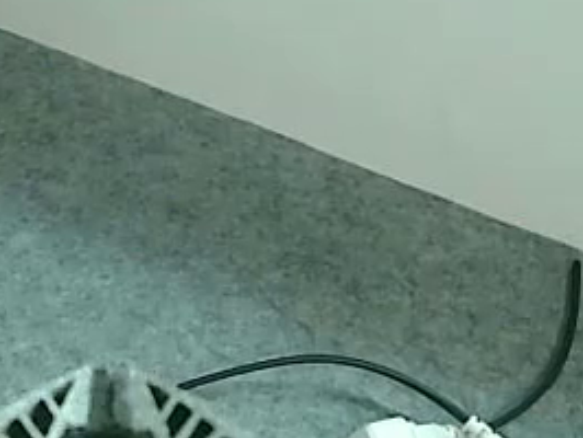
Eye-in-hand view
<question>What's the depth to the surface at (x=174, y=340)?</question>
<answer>The distance between the lens and the surface at (x=174, y=340) is 43.6 cm.</answer>
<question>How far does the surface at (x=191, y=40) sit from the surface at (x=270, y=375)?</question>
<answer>distance from the surface at (x=270, y=375) to the surface at (x=191, y=40) is roughly 17.1 cm</answer>
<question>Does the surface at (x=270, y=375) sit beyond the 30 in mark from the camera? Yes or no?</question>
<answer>no</answer>
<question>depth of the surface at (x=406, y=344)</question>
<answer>The camera sees the surface at (x=406, y=344) at a depth of 46.7 cm.</answer>
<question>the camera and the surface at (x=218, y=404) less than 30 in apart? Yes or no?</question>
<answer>yes</answer>
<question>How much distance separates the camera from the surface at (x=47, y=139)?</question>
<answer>The surface at (x=47, y=139) has a depth from the camera of 48.2 cm.</answer>
